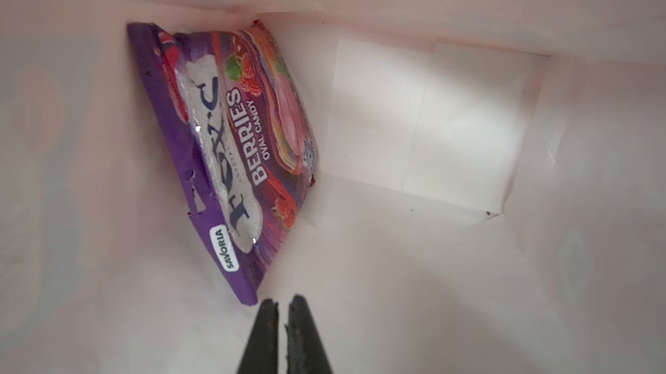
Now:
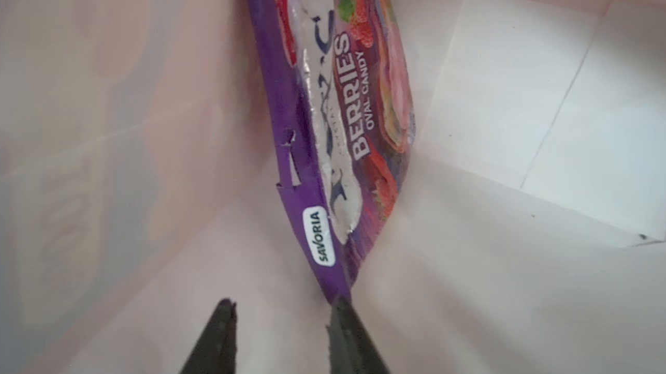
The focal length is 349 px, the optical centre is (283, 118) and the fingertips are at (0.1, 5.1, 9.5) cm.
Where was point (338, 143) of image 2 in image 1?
[238, 173]
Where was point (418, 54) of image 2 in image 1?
[311, 92]
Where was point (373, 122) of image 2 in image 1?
[268, 153]
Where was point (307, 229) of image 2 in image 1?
[214, 244]
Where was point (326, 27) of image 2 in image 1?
[211, 90]
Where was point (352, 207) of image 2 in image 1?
[254, 223]
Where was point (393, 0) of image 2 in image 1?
[284, 53]
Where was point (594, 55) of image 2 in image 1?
[432, 82]
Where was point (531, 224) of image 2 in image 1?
[410, 218]
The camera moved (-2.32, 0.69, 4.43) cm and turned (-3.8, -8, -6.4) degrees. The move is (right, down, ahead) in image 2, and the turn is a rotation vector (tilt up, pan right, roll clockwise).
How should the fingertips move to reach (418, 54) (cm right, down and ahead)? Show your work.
In image 1: (311, 92)
Lens distortion: small
Without the rotation = (311, 92) rotated by (3.8, 8, 6.4) degrees = (365, 74)
Disparity in x = 365 − 418 = -53 px
Pixels from centre = 365 − 283 = 82 px
Depth = (focal length × move right − pixels from centre × move ahead) / disparity = (349 × (-2.32) − 82 × 4.43) / (-53) = (-809.68 − 363.26) / (-53) = -1172.94 / (-53) = 22.1 cm
Right of the camera ≈ 8.6 cm
Down from the camera ≈ -3.8 cm
Offset = (right, down, depth) − fingertips = (8.6, -3.8, 22.1) − (0.1, 5.1, 9.5) = (8.5, -8.9, 12.6) cm
Between the fingers? no
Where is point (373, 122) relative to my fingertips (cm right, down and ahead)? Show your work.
In image 1: (268, 153)
Lens distortion: small
Without the rotation = (268, 153) rotated by (3.8, 8, 6.4) degrees = (314, 131)
Disparity in x = 314 − 373 = -59 px
Pixels from centre = 314 − 283 = 31 px
Depth = (focal length × move right − pixels from centre × move ahead) / disparity = (349 × (-2.32) − 31 × 4.43) / (-59) = (-809.68 − 137.33) / (-59) = -947.01 / (-59) = 16.1 cm
Right of the camera = (x − centre x) × depth / focal length = (373 − 283) × 16.1 / 349 = 4.2 cm
Down from the camera = (y − centre y) × depth / focal length = (122 − 118) × 16.1 / 349 = 0.2 cm
Offset = (right, down, depth) − fingertips = (4.2, 0.2, 16.1) − (0.1, 5.1, 9.5) = (4.1, -4.9, 6.6) cm
Between the fingers? no
